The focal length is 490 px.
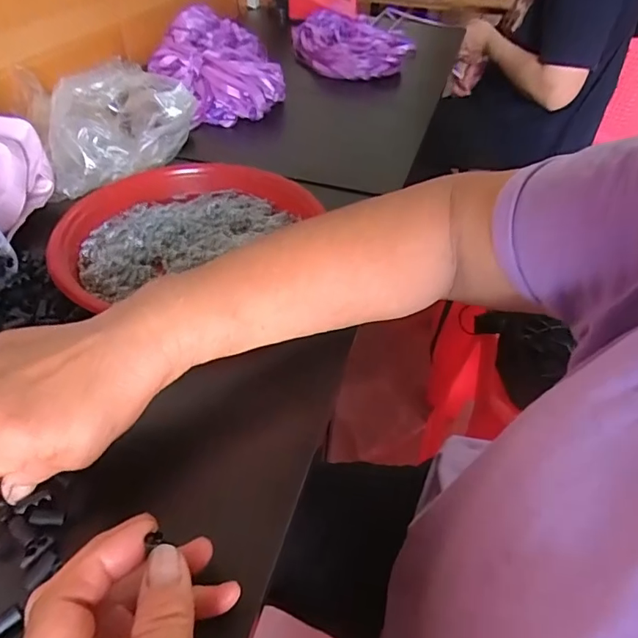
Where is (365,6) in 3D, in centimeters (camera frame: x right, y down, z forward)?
(13.5, -90.4, 141.2)

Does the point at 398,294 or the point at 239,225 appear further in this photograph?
the point at 239,225

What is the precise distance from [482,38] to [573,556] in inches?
45.54

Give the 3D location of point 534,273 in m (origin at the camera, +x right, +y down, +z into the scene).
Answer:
(0.122, -0.026, 0.277)

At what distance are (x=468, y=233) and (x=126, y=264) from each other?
278 mm

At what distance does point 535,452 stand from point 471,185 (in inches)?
7.19

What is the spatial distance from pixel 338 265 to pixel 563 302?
13.4cm

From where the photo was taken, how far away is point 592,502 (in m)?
0.208

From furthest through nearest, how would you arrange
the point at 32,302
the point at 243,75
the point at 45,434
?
the point at 243,75, the point at 32,302, the point at 45,434

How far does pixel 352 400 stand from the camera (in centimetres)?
117.5

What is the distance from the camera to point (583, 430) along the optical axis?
225 millimetres

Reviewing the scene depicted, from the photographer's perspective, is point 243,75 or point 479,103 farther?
point 479,103

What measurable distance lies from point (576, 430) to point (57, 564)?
10.49 inches

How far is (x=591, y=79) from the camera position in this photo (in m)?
1.027

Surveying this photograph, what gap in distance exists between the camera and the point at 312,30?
2.972ft

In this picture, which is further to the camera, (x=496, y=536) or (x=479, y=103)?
(x=479, y=103)

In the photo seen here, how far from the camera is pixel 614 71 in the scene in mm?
1075

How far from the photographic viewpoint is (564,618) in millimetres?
200

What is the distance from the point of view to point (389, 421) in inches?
46.74

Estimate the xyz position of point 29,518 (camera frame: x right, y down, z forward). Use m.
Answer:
(-0.159, 0.109, 0.268)

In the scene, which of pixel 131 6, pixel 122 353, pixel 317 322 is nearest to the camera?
pixel 122 353

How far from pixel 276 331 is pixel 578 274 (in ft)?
0.569

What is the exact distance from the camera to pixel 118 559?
206mm
